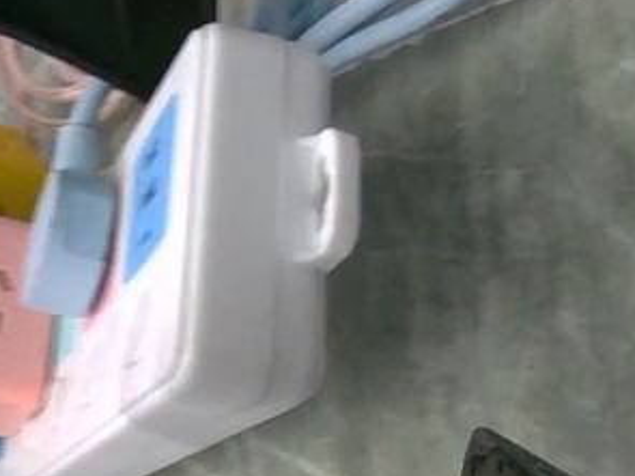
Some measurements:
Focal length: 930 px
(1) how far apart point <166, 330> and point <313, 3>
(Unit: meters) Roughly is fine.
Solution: Approx. 0.15 meters.
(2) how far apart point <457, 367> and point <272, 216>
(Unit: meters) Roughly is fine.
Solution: Approx. 0.10 meters.
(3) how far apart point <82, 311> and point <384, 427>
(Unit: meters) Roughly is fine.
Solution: Approx. 0.10 meters.
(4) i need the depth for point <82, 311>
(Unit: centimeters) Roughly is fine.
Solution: Approx. 24 centimeters.
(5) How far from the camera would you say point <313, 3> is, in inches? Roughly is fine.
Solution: Approx. 11 inches.
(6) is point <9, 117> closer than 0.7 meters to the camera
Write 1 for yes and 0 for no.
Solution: 1
